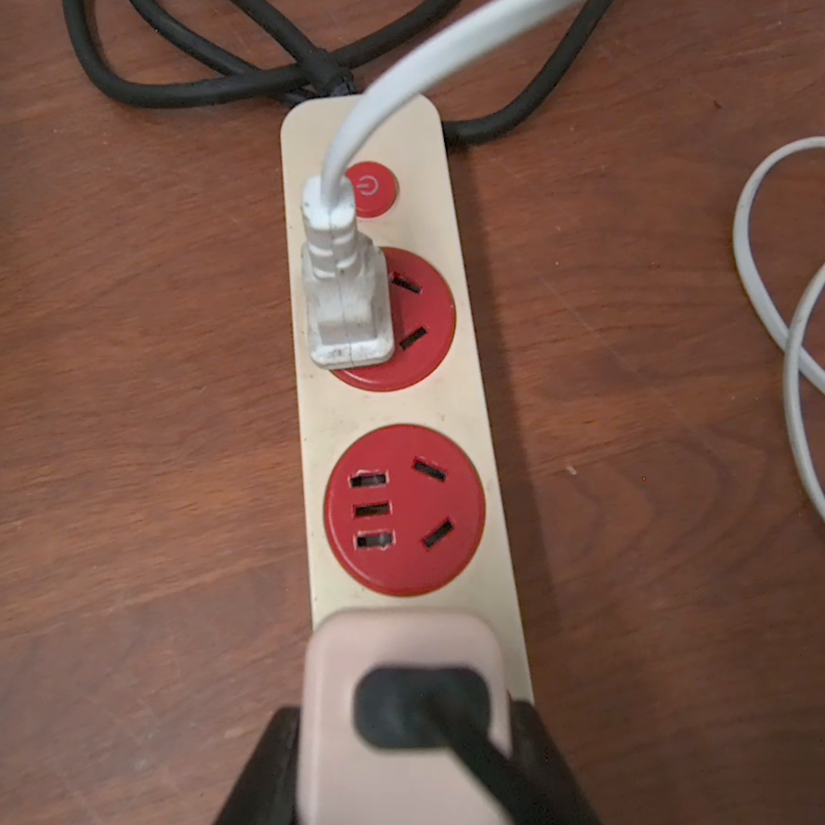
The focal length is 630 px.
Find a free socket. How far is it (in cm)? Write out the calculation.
Position in the image: (403, 506)
Opposite edges: (323, 510), (485, 510)
Span in pixels = 485 − 323 = 162 px
Actual span ≈ 3.6 cm
Depth = focal length × actual span ÷ span in pixels = 630 × 3.6 ÷ 162 = 14.0 cm
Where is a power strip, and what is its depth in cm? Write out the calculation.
Position in the image: (473, 381)
Opposite edges: (299, 420), (483, 390)
Span in pixels = √((483 − 299)² + (420 − 390)²) = 186 px
Actual span ≈ 4.4 cm
Depth = focal length × actual span ÷ span in pixels = 630 × 4.4 ÷ 186 = 14.9 cm
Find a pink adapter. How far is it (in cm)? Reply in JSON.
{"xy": [408, 804], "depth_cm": 7.1}
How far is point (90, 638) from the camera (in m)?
0.160
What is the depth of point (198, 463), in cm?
17.2
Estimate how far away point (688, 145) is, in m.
0.201
